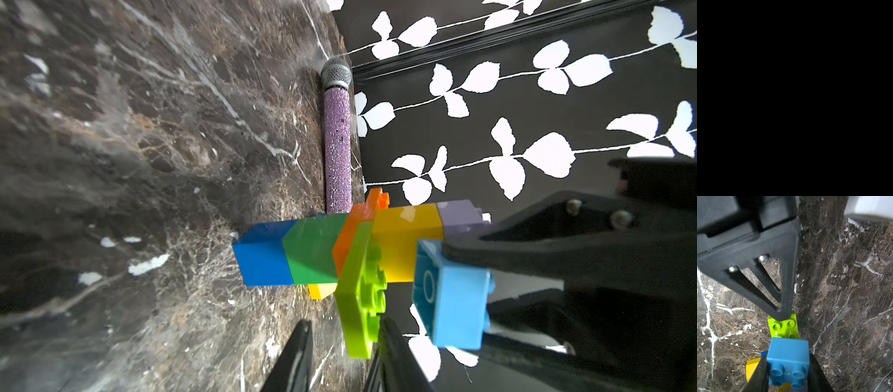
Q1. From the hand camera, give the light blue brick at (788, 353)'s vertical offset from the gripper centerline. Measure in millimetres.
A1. To bring the jaws onto the light blue brick at (788, 353) vertically in the wrist view, the gripper should travel 15 mm up.

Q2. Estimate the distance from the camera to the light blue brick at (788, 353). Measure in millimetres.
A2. From the lens, the light blue brick at (788, 353) is about 83 mm away.

